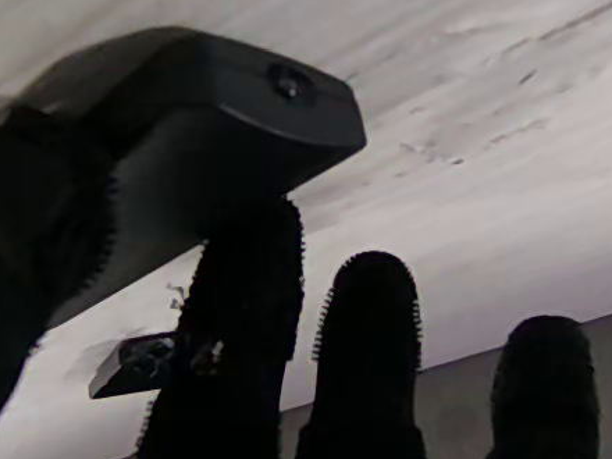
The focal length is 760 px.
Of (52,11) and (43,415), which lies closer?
(52,11)

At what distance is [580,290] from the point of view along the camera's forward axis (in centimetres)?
34.0

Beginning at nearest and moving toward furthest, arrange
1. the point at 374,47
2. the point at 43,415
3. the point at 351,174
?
the point at 374,47, the point at 351,174, the point at 43,415

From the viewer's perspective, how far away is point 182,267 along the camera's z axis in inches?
7.12

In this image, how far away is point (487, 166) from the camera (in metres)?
0.166

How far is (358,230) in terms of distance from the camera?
18.5cm

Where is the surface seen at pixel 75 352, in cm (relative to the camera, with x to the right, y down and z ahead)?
(-7.2, 3.8, 23.8)

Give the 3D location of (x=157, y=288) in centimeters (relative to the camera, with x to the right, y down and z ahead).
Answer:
(-3.8, 1.5, 19.2)

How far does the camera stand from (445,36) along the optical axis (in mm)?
111

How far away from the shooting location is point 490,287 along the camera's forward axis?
288mm

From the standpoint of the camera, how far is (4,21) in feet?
0.282

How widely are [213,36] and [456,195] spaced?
3.80 inches

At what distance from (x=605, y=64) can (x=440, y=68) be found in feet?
0.108

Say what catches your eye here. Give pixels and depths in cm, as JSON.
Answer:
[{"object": "remote", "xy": [210, 127], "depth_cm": 9.8}]

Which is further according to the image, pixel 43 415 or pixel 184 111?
pixel 43 415

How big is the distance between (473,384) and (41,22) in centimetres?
45.7

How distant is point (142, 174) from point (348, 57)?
1.35 inches

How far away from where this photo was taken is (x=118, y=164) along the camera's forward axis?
10.3 centimetres
